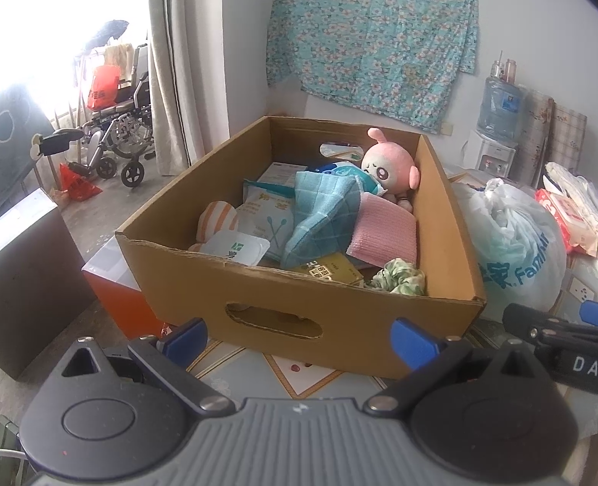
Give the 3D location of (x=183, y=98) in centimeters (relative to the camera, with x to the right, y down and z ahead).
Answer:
(-68.0, -85.8, 144.1)

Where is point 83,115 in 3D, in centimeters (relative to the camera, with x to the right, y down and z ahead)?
(-166.2, -101.8, 158.7)

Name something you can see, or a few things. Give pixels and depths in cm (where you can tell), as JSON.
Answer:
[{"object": "white sealed plastic cup", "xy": [235, 247], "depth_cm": 27.5}, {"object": "green-and-white fabric scrunchie", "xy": [400, 280], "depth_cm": 26.8}, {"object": "yellow wrapped pack", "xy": [327, 271]}, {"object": "open brown cardboard box", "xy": [296, 298], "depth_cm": 19.0}, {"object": "folded pink ribbed cloth", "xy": [384, 233], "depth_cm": 34.1}, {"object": "light blue checked cloth", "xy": [323, 219], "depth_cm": 33.1}]

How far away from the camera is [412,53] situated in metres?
1.455

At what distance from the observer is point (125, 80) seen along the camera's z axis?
1.793m

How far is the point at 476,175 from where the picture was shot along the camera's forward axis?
2.084ft

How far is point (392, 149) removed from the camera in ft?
1.376

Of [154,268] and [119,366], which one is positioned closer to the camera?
[119,366]

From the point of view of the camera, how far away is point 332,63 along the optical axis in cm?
167.7

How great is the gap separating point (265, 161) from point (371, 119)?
1.611 m

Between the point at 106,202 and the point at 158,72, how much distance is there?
85.5 centimetres

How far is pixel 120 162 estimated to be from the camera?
188.5cm

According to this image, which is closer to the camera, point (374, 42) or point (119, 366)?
point (119, 366)

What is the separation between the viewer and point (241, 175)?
16.09 inches

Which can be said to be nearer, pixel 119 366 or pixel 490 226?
pixel 119 366

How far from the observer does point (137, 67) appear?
172.2 centimetres

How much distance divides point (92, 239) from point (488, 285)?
1.565 meters

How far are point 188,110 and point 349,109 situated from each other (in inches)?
42.33
